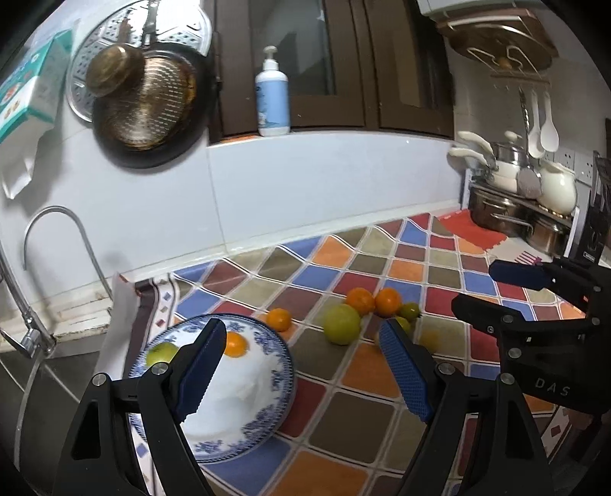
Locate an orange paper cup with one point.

not in the image

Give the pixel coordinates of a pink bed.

pink bed not found

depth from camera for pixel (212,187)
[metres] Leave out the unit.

0.38

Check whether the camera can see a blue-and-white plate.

yep

